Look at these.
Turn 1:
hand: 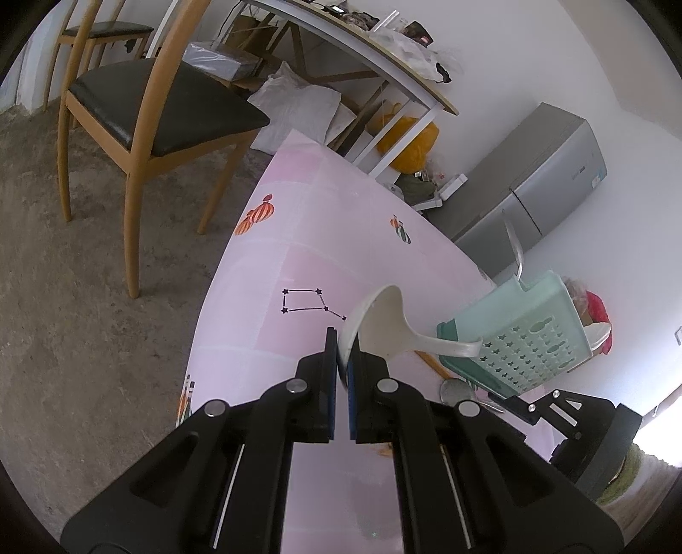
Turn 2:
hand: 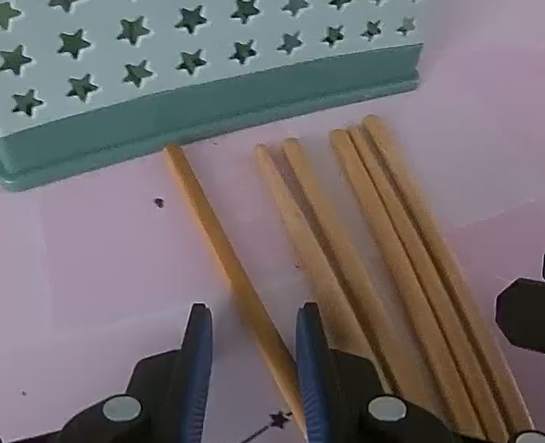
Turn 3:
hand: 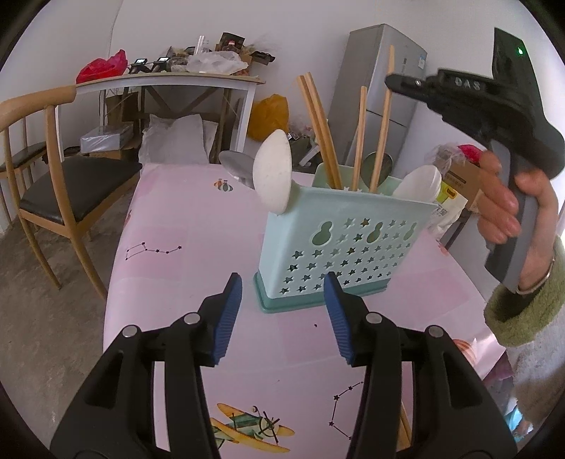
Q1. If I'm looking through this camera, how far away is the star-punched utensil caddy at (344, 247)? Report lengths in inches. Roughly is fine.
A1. Roughly 7 inches from the viewpoint.

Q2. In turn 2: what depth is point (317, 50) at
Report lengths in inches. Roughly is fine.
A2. 7 inches.

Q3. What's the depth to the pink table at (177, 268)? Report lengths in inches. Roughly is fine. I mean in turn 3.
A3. Close to 9 inches.

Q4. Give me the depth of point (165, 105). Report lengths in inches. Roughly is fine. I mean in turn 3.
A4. Around 56 inches.

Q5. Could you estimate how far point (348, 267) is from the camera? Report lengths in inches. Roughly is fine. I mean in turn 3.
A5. 8 inches from the camera.

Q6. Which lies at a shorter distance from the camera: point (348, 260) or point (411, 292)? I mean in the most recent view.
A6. That's point (348, 260).

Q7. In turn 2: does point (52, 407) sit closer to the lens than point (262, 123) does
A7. Yes

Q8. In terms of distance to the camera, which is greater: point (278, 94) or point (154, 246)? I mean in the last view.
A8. That's point (278, 94).

